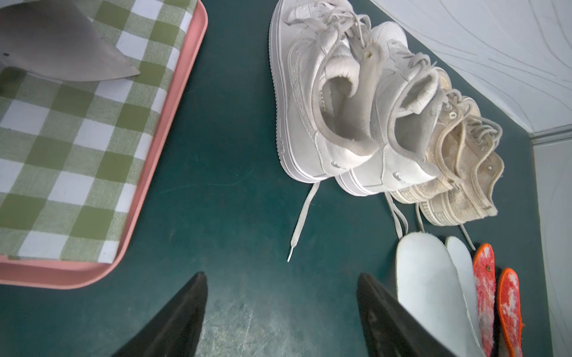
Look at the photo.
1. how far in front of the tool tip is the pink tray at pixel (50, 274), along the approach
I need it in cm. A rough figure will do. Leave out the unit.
5
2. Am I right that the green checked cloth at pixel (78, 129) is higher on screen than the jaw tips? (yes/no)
Yes
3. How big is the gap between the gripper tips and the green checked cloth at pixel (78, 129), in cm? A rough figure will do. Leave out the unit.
22
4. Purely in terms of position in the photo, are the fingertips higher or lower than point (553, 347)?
Higher
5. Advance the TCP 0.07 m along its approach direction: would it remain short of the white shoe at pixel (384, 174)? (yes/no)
Yes
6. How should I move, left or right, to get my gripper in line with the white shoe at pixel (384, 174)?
right
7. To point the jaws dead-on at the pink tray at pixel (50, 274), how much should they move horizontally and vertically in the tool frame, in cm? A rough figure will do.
left: 19, down: 5
